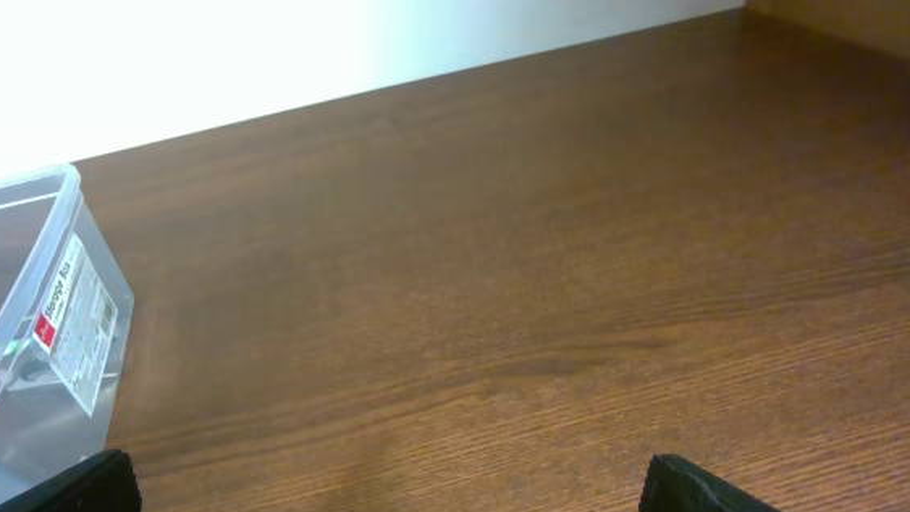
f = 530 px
**Looking at the image, does the container at column 34, row 280 sit to the right of the end effector?**
no

**How far ahead along the tool axis is the container at column 34, row 280 from the TCP?**
~5.2 in

